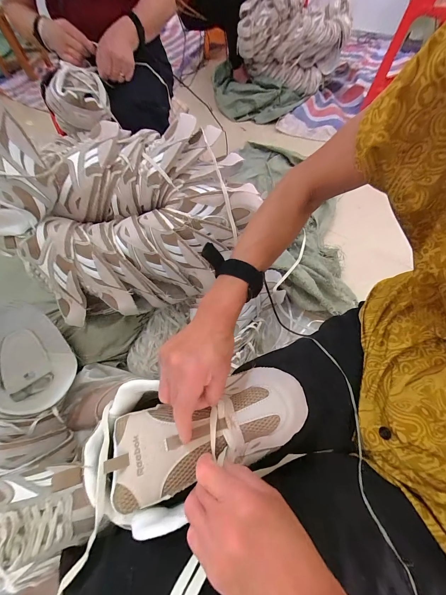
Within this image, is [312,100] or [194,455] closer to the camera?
[194,455]

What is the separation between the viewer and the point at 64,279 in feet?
1.581

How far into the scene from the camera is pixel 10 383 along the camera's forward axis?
0.522 meters

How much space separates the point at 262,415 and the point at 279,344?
0.431m

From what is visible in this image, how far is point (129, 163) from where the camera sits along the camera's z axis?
512mm

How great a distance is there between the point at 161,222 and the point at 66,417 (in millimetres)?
545

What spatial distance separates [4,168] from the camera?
39.7cm

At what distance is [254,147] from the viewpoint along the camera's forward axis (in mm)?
1201

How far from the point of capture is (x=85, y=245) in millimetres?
465

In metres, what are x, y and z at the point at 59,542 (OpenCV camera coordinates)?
(-0.241, 0.362, 0.363)

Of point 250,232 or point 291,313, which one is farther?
point 291,313

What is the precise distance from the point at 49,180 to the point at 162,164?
20.7cm

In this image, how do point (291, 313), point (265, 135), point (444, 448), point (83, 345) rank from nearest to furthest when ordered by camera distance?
point (444, 448) < point (83, 345) < point (291, 313) < point (265, 135)

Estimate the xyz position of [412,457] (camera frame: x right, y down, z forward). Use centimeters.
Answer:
(18.5, 15.6, 24.0)

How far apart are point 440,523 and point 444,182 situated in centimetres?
29.8

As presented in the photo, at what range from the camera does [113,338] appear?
62.3cm

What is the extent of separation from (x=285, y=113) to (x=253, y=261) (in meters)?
1.447

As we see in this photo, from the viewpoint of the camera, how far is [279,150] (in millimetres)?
1167

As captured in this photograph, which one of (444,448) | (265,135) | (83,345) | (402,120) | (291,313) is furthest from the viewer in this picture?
(265,135)

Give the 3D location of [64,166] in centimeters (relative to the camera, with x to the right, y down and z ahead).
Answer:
(-30.8, -25.3, 47.8)

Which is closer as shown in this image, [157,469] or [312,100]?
[157,469]

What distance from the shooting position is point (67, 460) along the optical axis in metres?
0.533

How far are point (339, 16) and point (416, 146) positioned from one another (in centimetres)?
171.9
